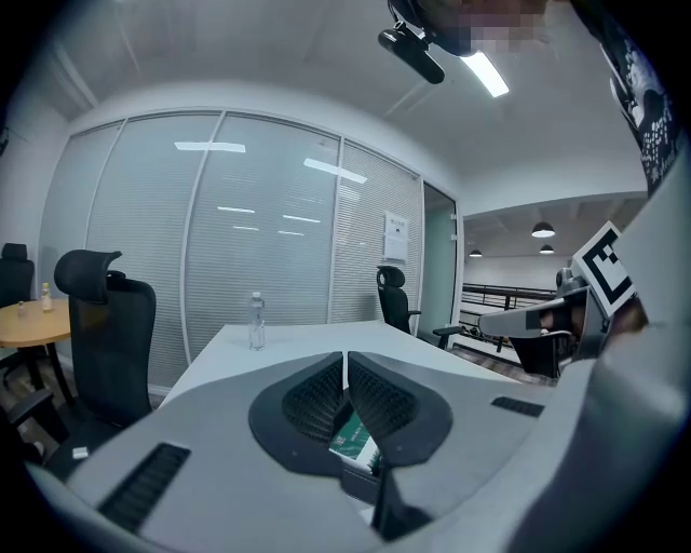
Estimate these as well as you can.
In this image, the depth of pixel (337, 152) is roughly 1.29 m.
In this photo, of pixel (319, 154) and pixel (201, 205), the one closer to the camera is pixel (201, 205).
The z-distance from the camera to pixel (326, 348) is 0.67 m.
Of pixel (389, 299) and pixel (487, 238), the one farther from the camera is pixel (487, 238).
Seen from the camera, pixel (452, 157) lies at a depth of 2.16 m.
A string stretched from pixel (201, 205) to pixel (319, 154) would measure 1.02 m.
